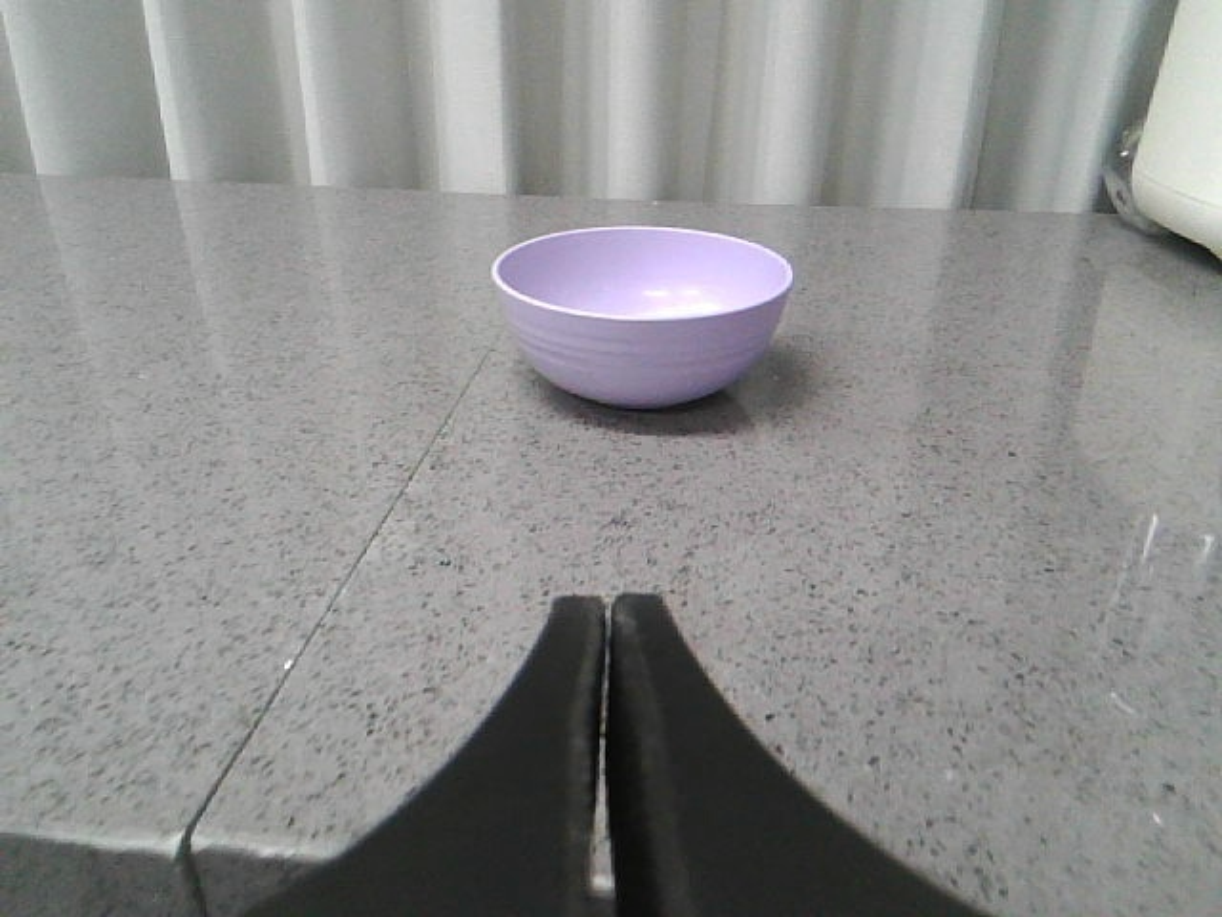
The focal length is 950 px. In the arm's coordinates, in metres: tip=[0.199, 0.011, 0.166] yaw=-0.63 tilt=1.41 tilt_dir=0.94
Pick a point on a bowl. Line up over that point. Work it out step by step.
Bowl: pixel (634, 339)
Going straight down, the gripper lands: below the image
Gap right in the image: about 0.012 m
Gap up in the image: about 0.243 m
Image right, in the arm's axes = (cos(yaw), sin(yaw)) = (cos(-0.63), sin(-0.63)) = (0.808, -0.589)
Image up, in the arm's axes = (-sin(yaw), cos(yaw)) = (0.589, 0.808)
Move = gap right * image right + gap up * image up = 0.012 * (0.808, -0.589) + 0.243 * (0.589, 0.808) = (0.153, 0.189) m
New position = tip + move = (0.199, 0.011) + (0.153, 0.189) = (0.352, 0.200) m
Length of the move = sqrt(0.153^2 + 0.189^2) = 0.243 m
Lined up before moving (within 0.02 m)? 0.243 >= 0.02, so no
